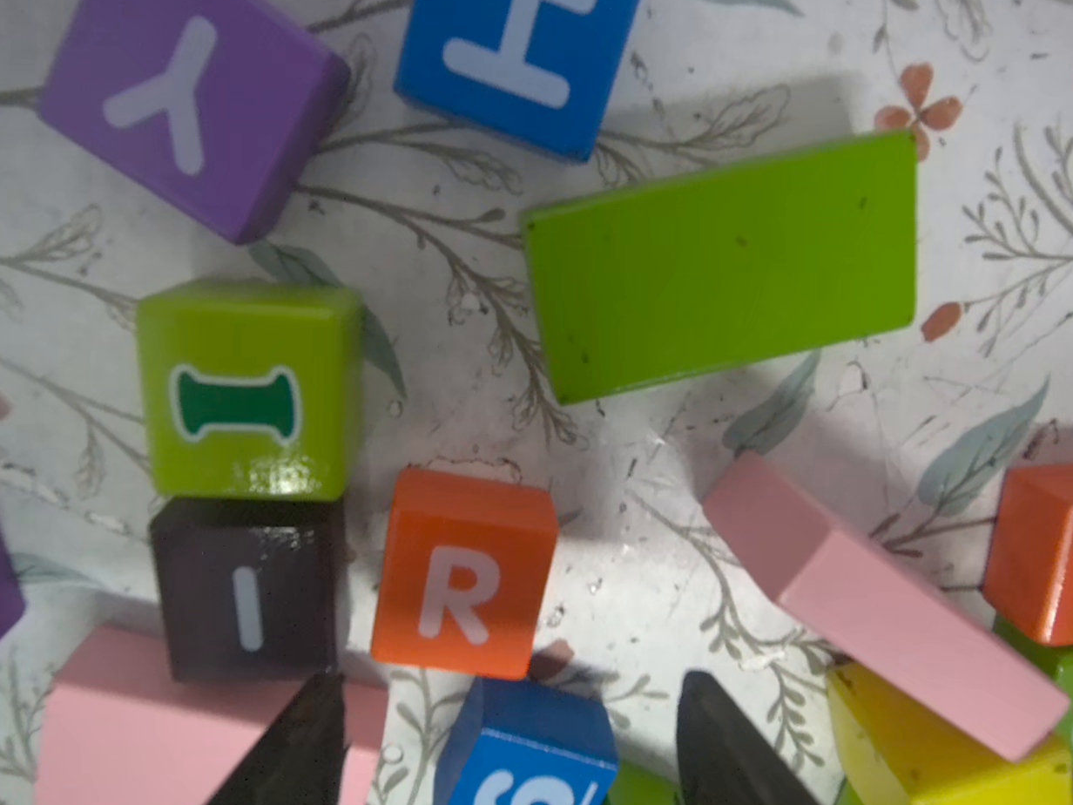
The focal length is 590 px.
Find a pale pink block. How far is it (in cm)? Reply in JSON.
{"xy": [817, 564], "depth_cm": 9.2}
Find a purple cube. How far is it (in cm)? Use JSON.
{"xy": [195, 88], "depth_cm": 8.2}
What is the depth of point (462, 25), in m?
0.083
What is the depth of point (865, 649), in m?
0.098
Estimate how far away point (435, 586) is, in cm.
10.4
